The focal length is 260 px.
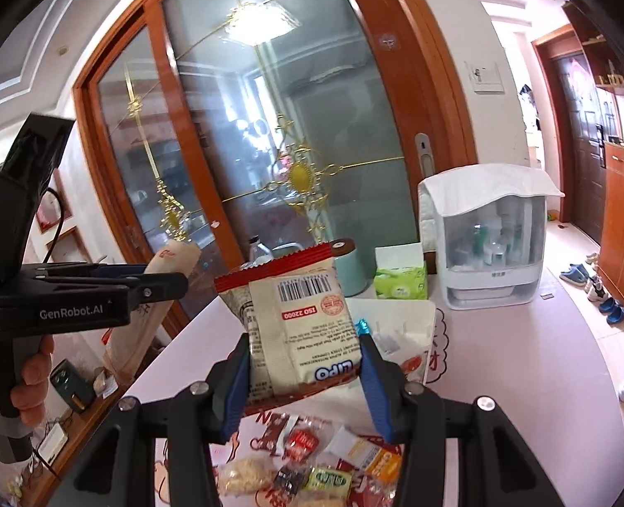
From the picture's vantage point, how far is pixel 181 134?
2.378 ft

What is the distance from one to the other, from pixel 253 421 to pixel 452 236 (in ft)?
1.70

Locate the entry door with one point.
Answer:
[587, 154]

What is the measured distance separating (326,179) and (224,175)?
34.7 cm

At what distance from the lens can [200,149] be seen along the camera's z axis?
74.1 centimetres

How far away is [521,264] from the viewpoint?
389mm

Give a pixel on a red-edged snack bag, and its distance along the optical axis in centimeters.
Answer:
[297, 315], 11.1 centimeters

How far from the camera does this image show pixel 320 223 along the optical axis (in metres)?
0.75

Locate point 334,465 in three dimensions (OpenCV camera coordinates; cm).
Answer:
(3.6, 31.3, 27.9)

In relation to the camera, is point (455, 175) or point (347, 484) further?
point (455, 175)

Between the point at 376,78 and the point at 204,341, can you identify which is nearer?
the point at 376,78

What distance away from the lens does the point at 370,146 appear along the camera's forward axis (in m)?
0.61

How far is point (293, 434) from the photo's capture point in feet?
1.06

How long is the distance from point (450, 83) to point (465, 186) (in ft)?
0.92

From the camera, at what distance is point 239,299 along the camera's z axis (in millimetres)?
118

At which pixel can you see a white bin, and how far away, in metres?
(400,320), 0.483 metres

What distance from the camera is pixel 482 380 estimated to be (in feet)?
1.06

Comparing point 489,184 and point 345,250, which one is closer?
point 489,184

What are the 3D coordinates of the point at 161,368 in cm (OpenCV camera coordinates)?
(-43.9, 32.8, 58.8)

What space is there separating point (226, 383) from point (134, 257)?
4.842 ft
